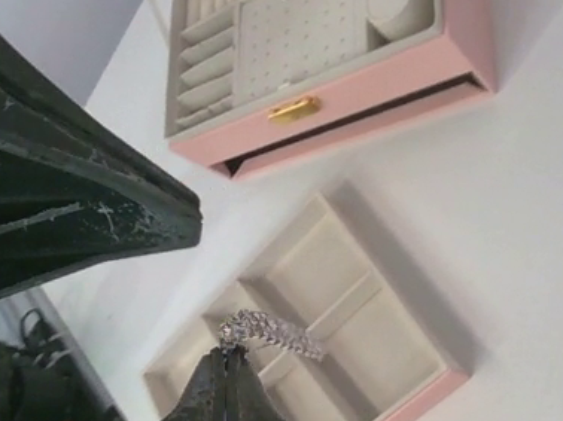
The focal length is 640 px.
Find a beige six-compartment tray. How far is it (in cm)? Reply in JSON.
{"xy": [352, 397], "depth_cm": 43.9}
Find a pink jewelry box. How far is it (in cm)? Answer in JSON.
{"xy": [295, 79], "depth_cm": 43.4}
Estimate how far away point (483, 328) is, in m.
0.394
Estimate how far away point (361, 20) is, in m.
0.408
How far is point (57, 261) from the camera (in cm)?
17.8
